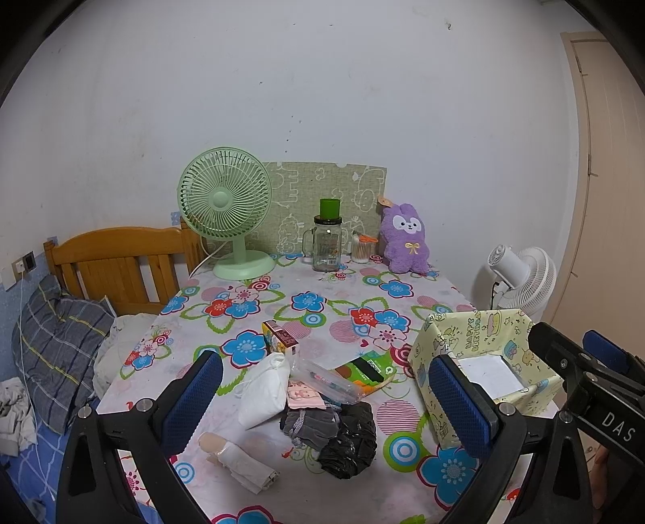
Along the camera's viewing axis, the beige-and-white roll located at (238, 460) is 19 cm out.
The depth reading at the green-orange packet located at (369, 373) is 32 cm.
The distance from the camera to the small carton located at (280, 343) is 32 cm.
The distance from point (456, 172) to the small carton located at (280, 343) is 76 cm.
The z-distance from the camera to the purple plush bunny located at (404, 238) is 65 cm.
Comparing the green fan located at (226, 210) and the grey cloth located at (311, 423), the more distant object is the green fan.
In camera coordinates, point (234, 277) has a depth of 60 cm.
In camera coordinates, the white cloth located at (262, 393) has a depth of 25 cm.
